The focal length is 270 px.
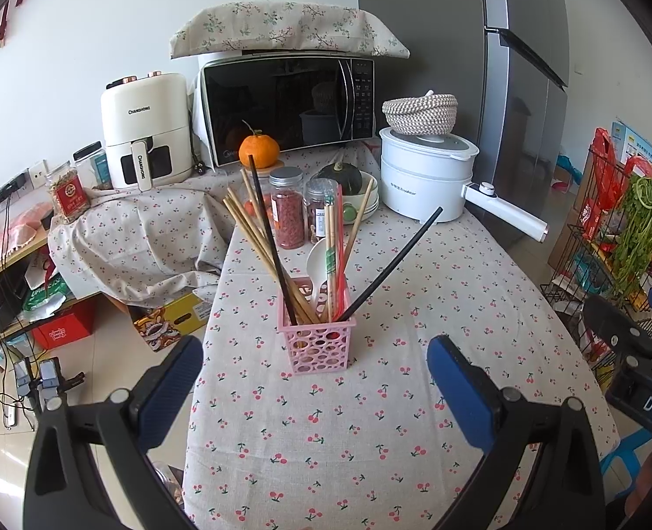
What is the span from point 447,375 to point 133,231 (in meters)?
0.67

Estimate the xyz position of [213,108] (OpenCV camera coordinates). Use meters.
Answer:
(-0.240, -0.337, 0.472)

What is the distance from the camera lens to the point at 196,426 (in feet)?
0.82

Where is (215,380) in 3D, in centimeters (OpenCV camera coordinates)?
(-14.1, 14.9, 30.2)

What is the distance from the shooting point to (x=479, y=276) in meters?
0.45

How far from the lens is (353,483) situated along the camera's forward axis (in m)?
0.21

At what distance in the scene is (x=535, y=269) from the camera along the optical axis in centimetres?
90.7

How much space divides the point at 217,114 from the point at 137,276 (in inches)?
17.64

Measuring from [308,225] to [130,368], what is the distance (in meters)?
0.68

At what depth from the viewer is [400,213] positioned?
59.2cm

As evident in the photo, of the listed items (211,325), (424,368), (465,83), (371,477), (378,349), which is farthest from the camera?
(465,83)

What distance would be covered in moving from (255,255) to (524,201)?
1.01 meters

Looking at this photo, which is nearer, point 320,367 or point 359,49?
point 320,367

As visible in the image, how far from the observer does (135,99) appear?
1.312ft

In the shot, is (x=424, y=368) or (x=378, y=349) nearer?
(x=424, y=368)

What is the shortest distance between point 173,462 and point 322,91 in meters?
1.00

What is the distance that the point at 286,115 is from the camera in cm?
57.0

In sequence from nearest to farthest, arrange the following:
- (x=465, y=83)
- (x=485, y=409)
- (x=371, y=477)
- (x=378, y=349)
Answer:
(x=485, y=409), (x=371, y=477), (x=378, y=349), (x=465, y=83)

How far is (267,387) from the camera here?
30.1cm

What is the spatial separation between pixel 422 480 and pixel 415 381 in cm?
12.9

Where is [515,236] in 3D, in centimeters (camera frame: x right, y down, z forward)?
(84.9, -12.3, 97.8)

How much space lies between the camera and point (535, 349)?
0.31 m
